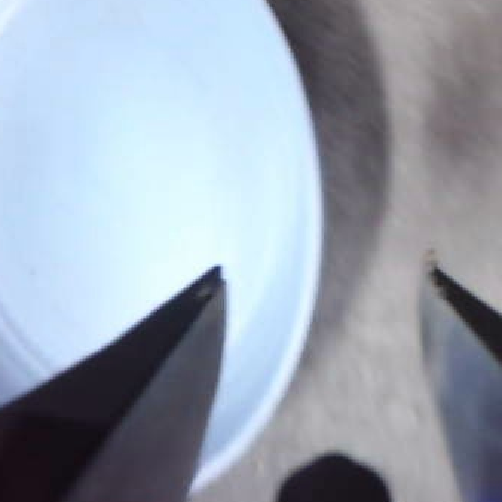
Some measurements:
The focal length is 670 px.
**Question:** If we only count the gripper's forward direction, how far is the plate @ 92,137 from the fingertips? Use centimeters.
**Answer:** Roughly 12.0 centimeters.

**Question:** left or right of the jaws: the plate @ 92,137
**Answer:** Left.

